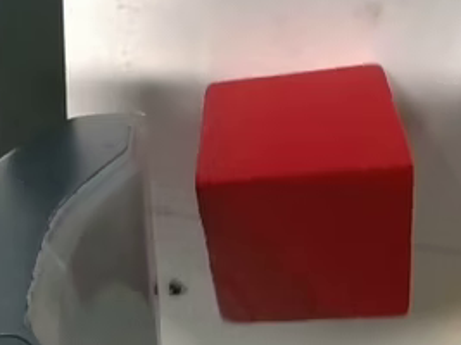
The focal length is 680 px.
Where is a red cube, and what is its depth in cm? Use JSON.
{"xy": [304, 168], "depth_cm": 12.5}
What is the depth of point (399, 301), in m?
0.14
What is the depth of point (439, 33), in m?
0.14
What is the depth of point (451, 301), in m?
0.19
